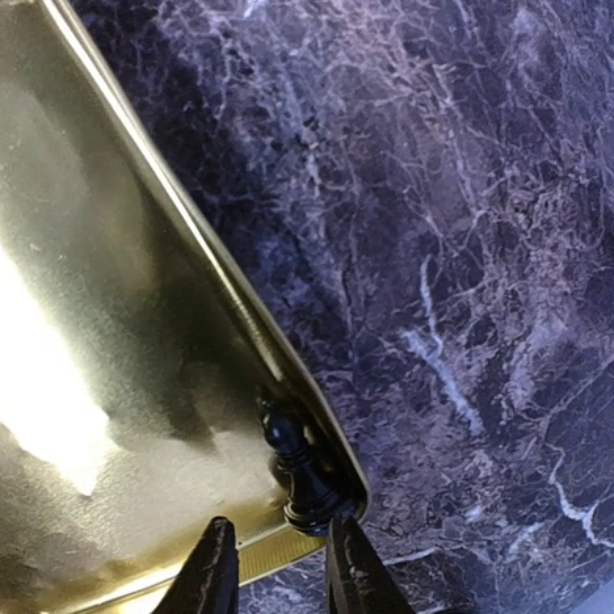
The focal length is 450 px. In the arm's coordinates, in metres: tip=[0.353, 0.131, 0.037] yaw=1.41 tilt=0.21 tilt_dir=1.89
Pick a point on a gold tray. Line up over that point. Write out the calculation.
Gold tray: pixel (75, 347)
Going straight down, the gripper lands at: (266, 475)
Offset right in the picture ≈ -0.042 m
Offset up in the picture ≈ 0.042 m
Picture right, in the arm's axes = (cos(yaw), sin(yaw)) = (cos(1.41), sin(1.41)) = (0.160, 0.987)
Picture up, in the arm's axes = (-sin(yaw), cos(yaw)) = (-0.987, 0.160)
Move = offset right × picture right + offset up × picture up = -0.042 × (0.160, 0.987) + 0.042 × (-0.987, 0.160) = (-0.048, -0.035) m
Goal = tip + move = (0.353, 0.131) + (-0.048, -0.035) = (0.305, 0.096) m
Length of the move = √((-0.048)² + (-0.035)²) = 0.059 m
Lined up before moving (within 0.02 m)? 0.059 ≥ 0.02, so no
